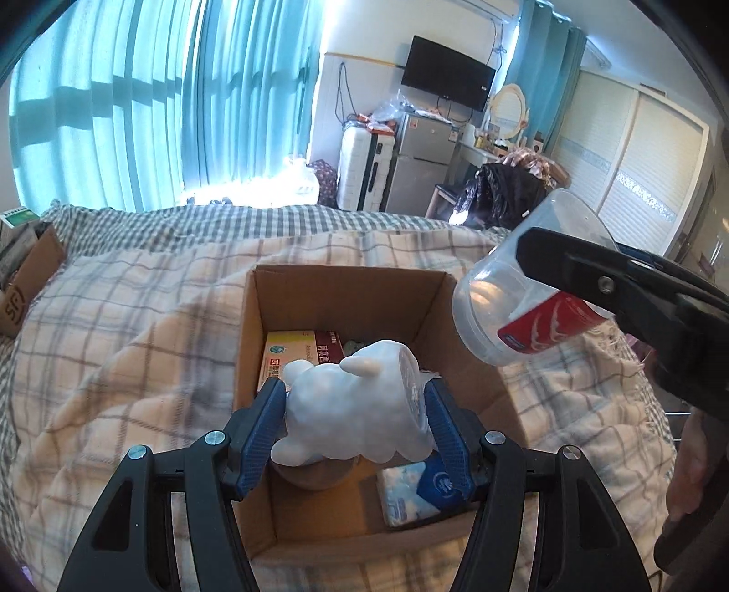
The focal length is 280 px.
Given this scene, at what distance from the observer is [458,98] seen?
157.2cm

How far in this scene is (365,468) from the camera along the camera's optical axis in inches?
8.93

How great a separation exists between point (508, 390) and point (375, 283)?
0.149 metres

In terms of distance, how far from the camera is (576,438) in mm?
210

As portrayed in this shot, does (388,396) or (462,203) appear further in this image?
(462,203)

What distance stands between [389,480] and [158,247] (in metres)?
0.454

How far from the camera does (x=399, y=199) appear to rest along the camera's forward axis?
183.8cm

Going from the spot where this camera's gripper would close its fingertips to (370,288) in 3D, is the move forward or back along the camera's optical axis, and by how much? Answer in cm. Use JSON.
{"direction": "forward", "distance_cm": 13.0}

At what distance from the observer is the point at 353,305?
274 millimetres

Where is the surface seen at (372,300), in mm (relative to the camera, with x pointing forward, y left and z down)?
(272, -18, -12)

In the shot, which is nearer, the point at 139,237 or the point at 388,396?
the point at 388,396

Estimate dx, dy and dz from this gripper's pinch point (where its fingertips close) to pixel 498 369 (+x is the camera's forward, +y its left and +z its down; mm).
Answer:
(64, -112, 9)

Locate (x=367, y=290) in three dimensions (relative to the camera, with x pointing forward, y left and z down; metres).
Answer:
(0.262, -0.013, -0.020)

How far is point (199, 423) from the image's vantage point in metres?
0.210

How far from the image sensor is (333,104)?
5.226ft

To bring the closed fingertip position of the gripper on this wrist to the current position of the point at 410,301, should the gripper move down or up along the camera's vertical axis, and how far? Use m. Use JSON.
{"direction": "up", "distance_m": 0.046}

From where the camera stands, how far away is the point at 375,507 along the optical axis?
203 millimetres

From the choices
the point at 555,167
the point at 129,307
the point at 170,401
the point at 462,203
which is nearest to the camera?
the point at 170,401

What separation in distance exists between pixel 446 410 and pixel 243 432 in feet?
0.215

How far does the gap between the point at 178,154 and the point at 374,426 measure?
2.121 m

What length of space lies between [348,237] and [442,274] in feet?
0.673

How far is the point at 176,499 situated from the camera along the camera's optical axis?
5.56 inches

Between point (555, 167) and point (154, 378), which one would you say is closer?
point (154, 378)

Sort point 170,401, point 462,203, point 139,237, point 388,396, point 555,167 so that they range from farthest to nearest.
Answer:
point 555,167 > point 462,203 > point 139,237 > point 170,401 > point 388,396

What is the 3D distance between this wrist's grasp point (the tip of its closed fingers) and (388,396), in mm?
34

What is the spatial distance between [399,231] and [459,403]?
29.8 cm

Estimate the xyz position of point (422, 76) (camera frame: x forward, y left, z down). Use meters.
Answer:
(1.424, -0.489, -1.685)
